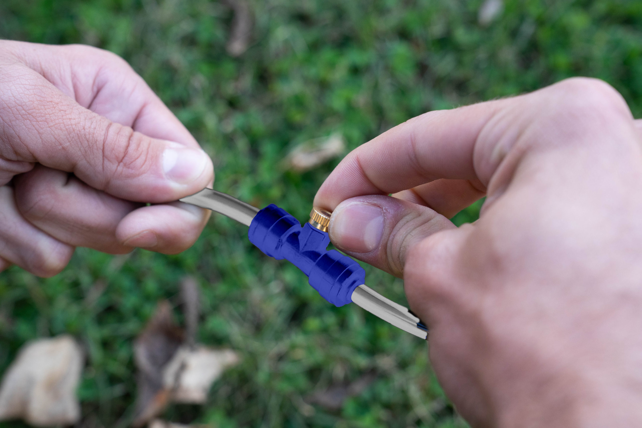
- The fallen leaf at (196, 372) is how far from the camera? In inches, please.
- 15.2 inches.
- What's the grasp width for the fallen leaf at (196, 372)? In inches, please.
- Roughly 1.4 inches.
